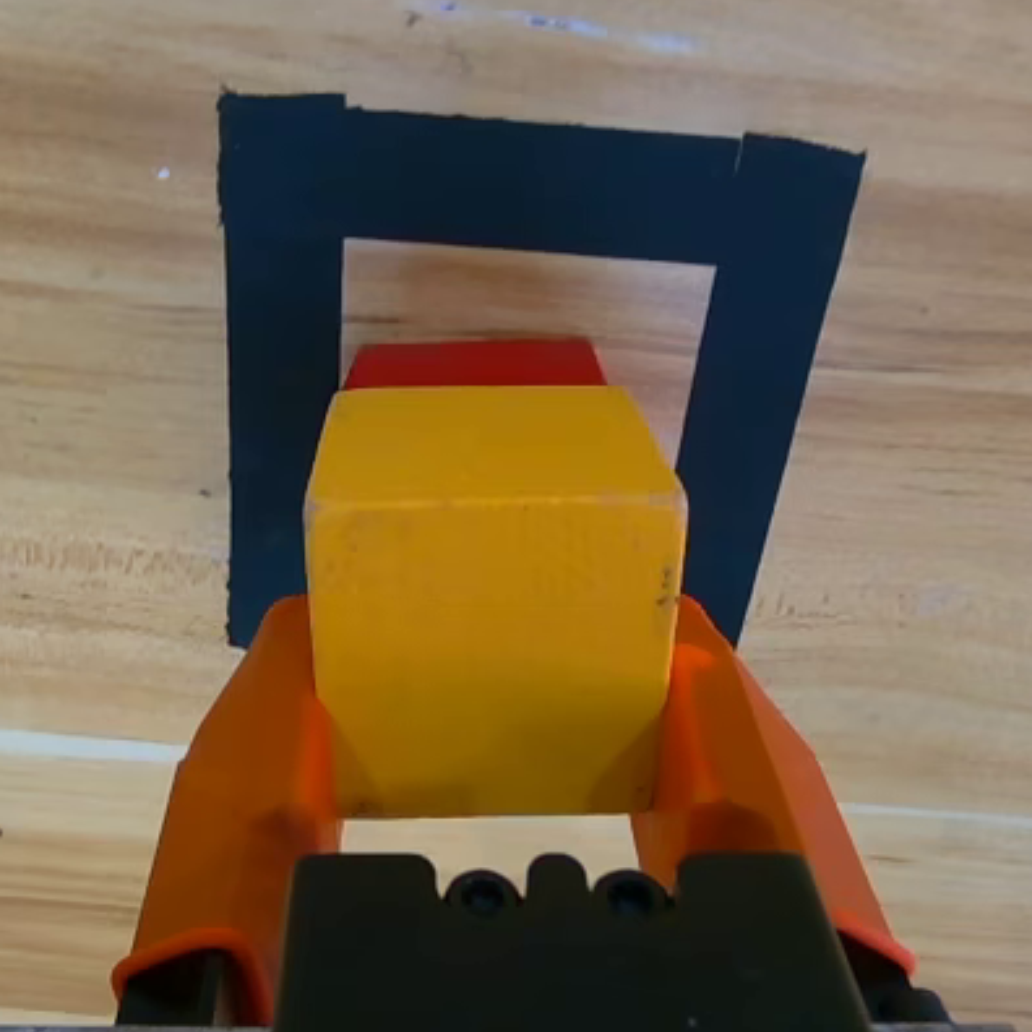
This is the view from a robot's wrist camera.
The small matte yellow cube has a width of 1.5 in.
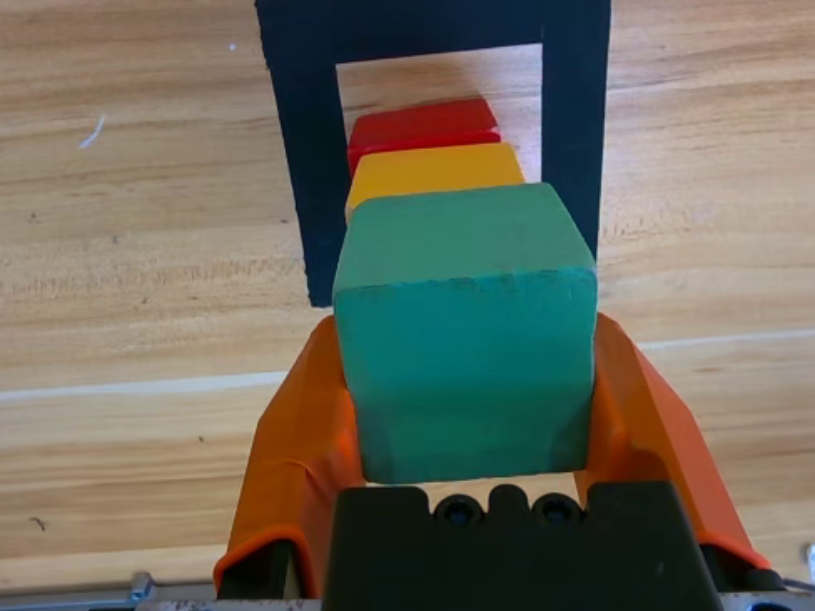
The green cube seen at (466,291) has a width of 1.5 in.
